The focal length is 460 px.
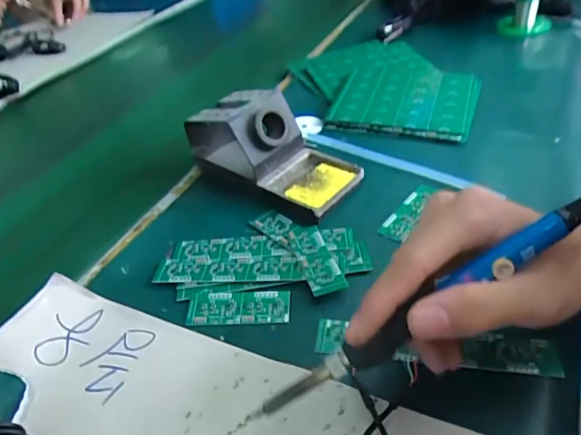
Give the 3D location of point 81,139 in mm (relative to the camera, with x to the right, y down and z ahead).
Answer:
(-477, -177, 1051)

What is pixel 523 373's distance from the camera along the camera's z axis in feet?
0.890

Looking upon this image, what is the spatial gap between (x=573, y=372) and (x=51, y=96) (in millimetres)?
1001

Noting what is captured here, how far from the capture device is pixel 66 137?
1021 mm

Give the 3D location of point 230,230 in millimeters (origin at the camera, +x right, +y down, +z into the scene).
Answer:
(-51, 11, 394)

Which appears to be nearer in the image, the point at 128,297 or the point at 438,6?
the point at 128,297

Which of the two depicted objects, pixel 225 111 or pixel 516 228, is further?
pixel 225 111

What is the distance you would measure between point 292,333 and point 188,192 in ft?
0.655

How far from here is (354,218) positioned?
38.4 cm

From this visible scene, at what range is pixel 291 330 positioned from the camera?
0.309m

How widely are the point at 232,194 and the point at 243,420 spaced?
0.211m

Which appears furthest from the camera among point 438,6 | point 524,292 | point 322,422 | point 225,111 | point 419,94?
point 438,6

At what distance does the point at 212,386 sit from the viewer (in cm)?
28.5

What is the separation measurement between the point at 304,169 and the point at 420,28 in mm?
457

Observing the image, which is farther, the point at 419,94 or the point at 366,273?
the point at 419,94

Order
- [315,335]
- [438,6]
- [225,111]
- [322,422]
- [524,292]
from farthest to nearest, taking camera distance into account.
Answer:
[438,6] → [225,111] → [315,335] → [322,422] → [524,292]

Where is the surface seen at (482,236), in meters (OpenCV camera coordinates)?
(0.091, 0.009, 0.217)

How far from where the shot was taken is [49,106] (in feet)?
3.104

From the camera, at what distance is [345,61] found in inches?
24.35

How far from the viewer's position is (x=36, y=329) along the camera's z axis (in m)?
0.321

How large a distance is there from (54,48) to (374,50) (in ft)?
1.841

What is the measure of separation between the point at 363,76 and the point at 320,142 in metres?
0.139

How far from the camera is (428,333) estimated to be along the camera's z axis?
206 mm
